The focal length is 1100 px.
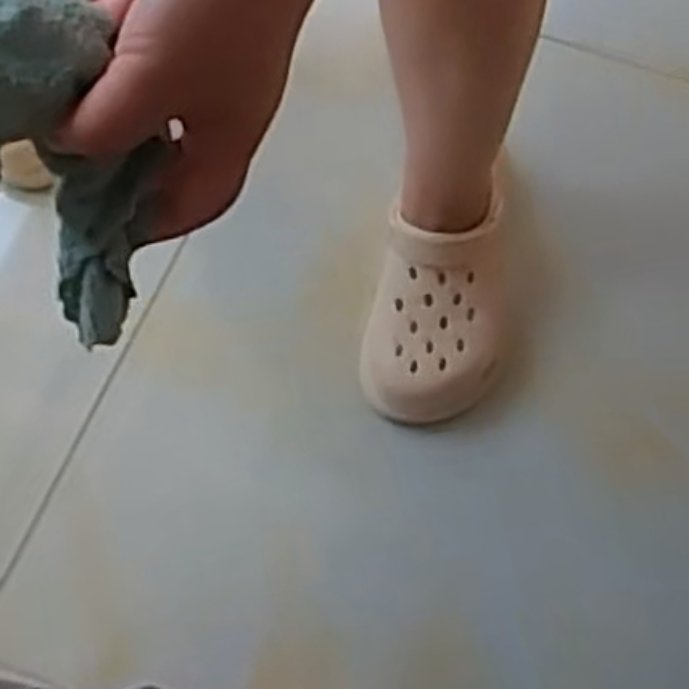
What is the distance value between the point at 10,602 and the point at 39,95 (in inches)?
22.58

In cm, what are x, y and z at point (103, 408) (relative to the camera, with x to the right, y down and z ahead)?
(-19.3, 4.9, 94.5)

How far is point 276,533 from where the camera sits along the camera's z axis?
93.9 centimetres

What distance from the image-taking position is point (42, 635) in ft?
2.79

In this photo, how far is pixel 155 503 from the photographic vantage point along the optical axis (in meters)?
0.92

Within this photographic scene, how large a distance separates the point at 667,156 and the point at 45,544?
34.08 inches

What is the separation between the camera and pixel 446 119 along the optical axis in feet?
2.33

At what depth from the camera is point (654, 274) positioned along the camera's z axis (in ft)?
4.11

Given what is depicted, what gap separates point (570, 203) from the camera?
1.35 m

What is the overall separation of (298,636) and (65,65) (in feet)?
2.03

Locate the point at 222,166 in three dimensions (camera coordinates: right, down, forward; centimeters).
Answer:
(-4.4, -6.6, 40.9)

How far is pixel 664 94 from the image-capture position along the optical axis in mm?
1337

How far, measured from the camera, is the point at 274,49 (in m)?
0.37

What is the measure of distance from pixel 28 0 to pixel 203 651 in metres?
0.61

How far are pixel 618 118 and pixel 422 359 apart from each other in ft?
2.17

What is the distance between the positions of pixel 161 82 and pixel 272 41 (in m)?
0.04

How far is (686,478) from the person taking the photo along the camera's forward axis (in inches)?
39.70

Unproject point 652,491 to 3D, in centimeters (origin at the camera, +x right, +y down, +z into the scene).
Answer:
(28.3, 13.5, 100.2)
